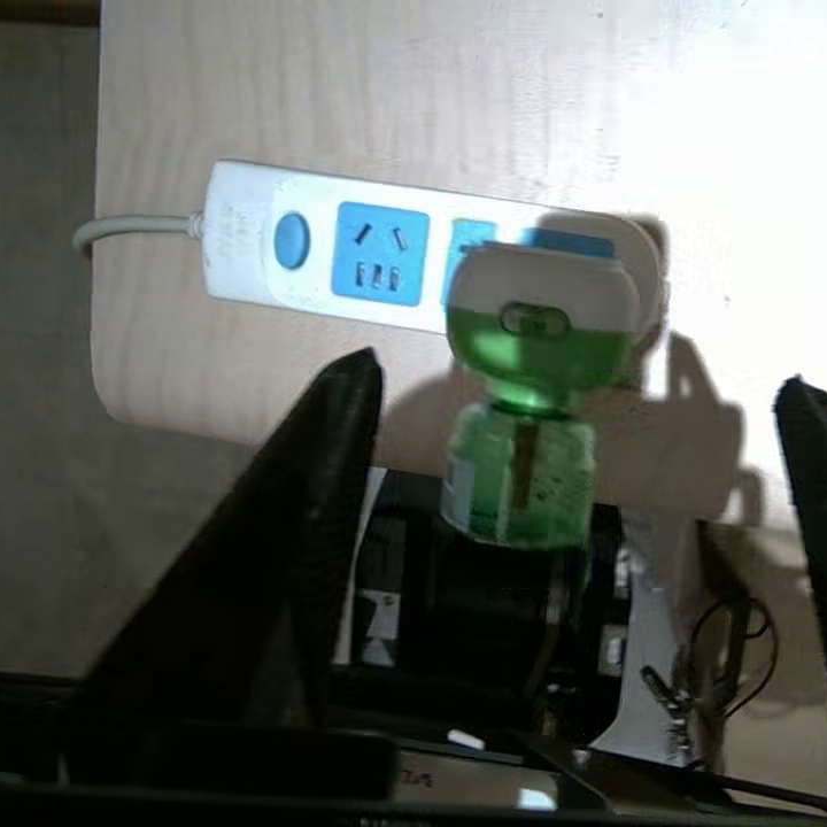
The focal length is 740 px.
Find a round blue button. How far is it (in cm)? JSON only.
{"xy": [288, 242], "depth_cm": 29.0}
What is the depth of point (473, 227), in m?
0.277
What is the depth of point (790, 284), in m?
0.279
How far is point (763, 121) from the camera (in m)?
0.270
